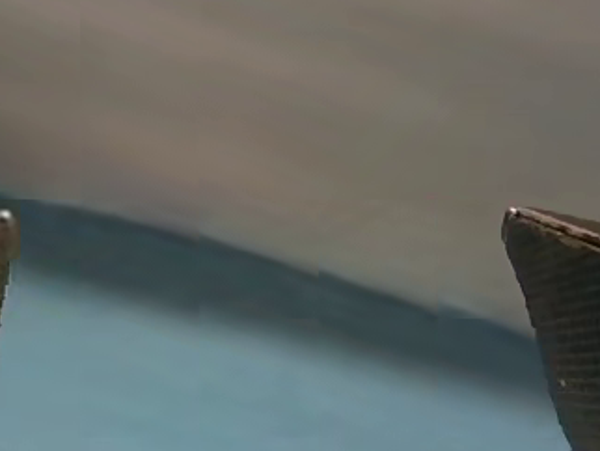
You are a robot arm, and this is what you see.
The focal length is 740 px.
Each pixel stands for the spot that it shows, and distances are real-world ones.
As the crow flies, the point at 120,349 to the point at 284,409 is 95 millimetres.
From where the picture was taken, the point at 120,349 is about 407 millimetres away.
Measured from the camera, the point at 284,409 is 402 millimetres away.
Measured from the camera, the point at 353,416 is 419 millimetres away.
The distance separating the point at 353,416 and the point at 278,369 is roughly 53 millimetres.
Measured from the camera, the point at 278,369 is 446 millimetres away.
